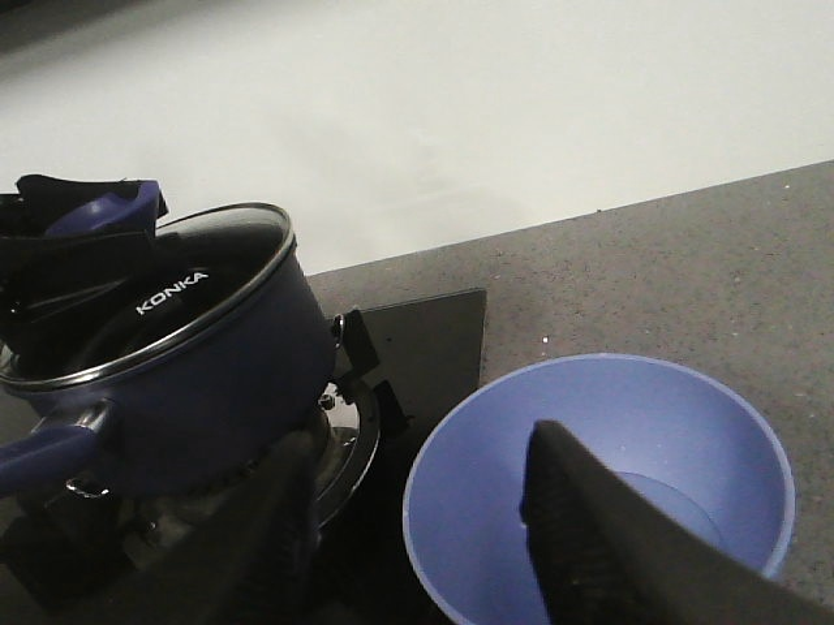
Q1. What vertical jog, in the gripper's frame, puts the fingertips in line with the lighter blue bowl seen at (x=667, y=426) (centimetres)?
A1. Move the gripper 9.2cm down.

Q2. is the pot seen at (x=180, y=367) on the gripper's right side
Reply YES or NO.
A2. NO.

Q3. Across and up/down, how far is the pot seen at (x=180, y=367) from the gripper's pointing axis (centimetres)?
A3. It's 11.1cm left and 6.4cm down.

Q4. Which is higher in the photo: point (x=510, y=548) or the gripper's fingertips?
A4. The gripper's fingertips are higher in the photo.

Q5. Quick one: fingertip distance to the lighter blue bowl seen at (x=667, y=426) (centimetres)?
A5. It measures 22.0cm.

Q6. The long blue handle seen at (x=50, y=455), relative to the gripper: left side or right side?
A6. Left!

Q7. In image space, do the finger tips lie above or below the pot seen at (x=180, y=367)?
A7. The finger tips appear below the pot seen at (x=180, y=367) in the frame.

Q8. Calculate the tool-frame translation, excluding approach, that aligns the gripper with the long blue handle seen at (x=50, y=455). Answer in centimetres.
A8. It's 15.8cm left and 8.9cm down.

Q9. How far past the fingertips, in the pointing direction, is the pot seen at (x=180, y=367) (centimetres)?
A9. 17.2cm.

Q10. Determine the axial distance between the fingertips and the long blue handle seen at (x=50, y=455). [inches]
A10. 5.5in more.

